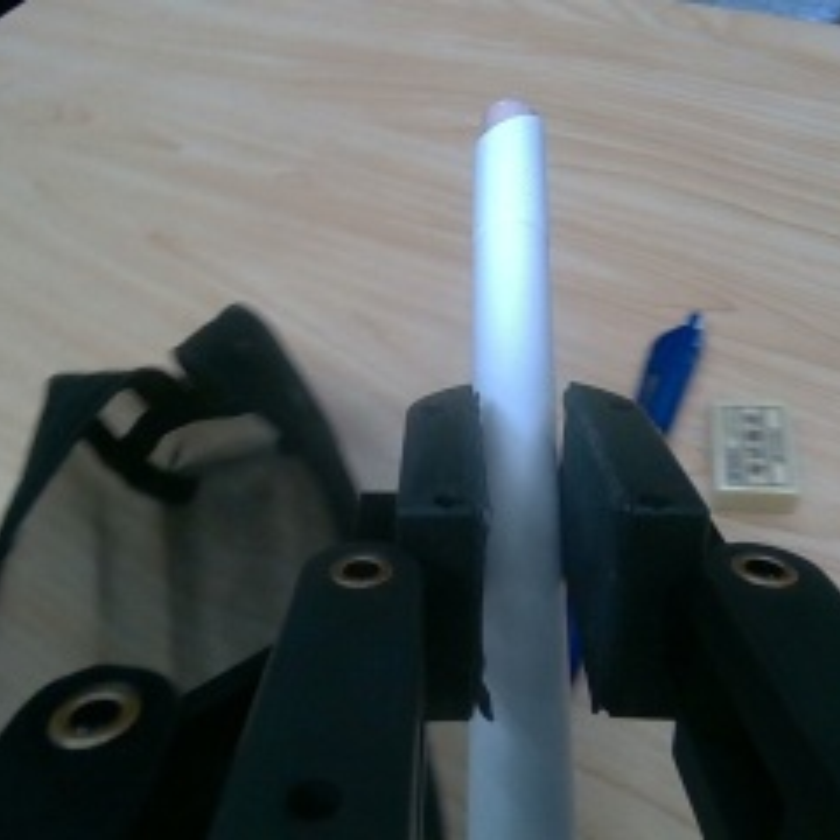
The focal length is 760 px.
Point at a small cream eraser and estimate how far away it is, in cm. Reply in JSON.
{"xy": [757, 460], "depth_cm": 21.7}
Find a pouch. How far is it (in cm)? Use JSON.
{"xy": [138, 579], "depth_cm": 23.8}
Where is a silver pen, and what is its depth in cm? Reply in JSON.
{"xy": [509, 316], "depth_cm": 11.1}
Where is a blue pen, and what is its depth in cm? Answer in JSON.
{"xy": [673, 369], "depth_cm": 24.4}
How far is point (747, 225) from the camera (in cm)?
28.7
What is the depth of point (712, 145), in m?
0.317
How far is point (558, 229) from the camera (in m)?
0.302
